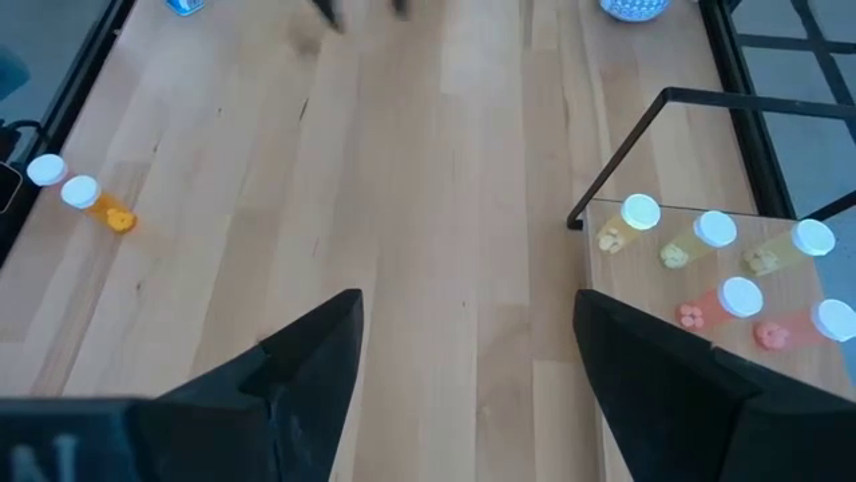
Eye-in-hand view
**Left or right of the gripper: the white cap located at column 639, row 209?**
right

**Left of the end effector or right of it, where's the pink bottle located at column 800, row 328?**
right

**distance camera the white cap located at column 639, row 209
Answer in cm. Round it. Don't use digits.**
thirty-one centimetres

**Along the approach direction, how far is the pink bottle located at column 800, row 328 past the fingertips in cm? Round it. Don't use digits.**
seventeen centimetres

